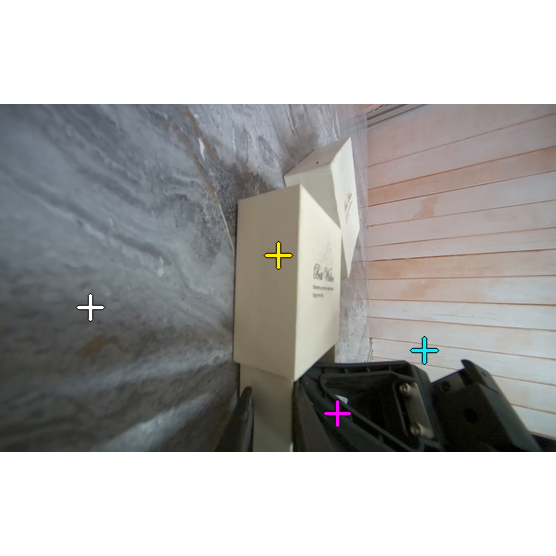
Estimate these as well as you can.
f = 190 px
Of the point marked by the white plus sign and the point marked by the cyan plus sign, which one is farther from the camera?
point marked by the cyan plus sign
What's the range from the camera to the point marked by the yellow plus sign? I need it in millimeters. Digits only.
88
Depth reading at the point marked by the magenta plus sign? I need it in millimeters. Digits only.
102
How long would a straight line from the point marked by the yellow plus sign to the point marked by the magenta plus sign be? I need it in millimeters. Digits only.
84
